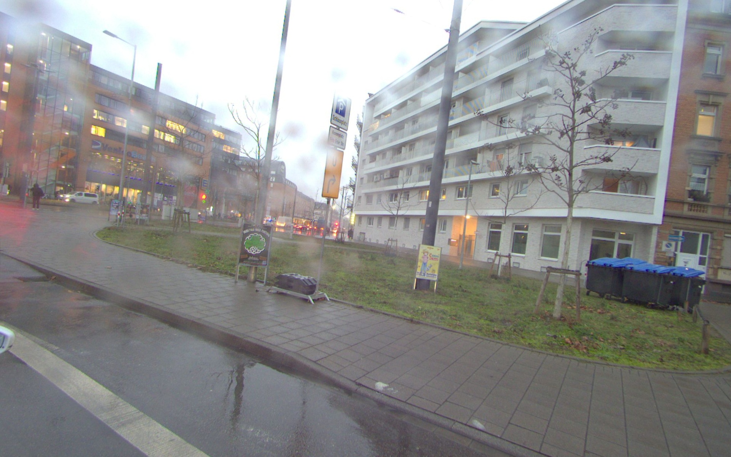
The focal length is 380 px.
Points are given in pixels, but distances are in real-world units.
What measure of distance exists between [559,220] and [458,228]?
11.9 meters

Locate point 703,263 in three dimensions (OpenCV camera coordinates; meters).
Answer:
(20.94, 1.50, 23.40)

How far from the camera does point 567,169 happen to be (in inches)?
301

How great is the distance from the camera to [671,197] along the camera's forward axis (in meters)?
22.7

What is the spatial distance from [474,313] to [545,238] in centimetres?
2209

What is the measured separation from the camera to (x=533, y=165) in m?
6.73

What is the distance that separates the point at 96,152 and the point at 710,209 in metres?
96.0

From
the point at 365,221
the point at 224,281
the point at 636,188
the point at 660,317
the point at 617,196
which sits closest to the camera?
the point at 224,281

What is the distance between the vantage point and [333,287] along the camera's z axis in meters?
8.99

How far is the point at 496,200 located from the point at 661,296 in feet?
62.5

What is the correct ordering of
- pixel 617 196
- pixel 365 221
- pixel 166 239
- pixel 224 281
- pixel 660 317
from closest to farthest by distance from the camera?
pixel 224 281 < pixel 660 317 < pixel 166 239 < pixel 617 196 < pixel 365 221

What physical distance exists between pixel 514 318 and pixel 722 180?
24082 mm

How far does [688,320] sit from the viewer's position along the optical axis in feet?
36.0

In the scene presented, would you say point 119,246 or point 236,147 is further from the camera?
point 236,147

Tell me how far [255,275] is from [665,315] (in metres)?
11.9

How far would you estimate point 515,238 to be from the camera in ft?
97.9

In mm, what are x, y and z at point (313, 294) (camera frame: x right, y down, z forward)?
(-1062, 1048, 7387)

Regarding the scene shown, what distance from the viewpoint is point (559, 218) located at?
2586 cm

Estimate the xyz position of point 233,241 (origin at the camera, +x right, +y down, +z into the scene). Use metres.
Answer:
(-6.63, 0.13, 18.55)

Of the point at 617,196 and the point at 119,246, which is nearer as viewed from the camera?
the point at 119,246

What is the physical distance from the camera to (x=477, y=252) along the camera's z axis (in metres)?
33.0

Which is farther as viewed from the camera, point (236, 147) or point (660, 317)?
point (236, 147)

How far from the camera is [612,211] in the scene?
22978 mm
